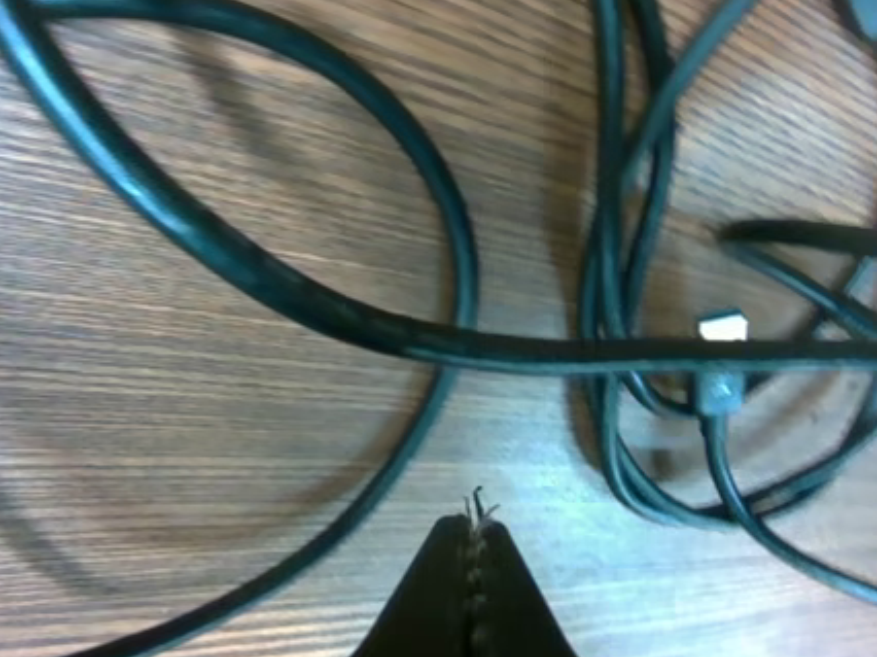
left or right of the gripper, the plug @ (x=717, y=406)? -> right
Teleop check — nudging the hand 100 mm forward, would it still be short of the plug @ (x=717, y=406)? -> no
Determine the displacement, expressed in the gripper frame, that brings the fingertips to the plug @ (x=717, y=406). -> 65 mm right, then 29 mm down, then 79 mm forward
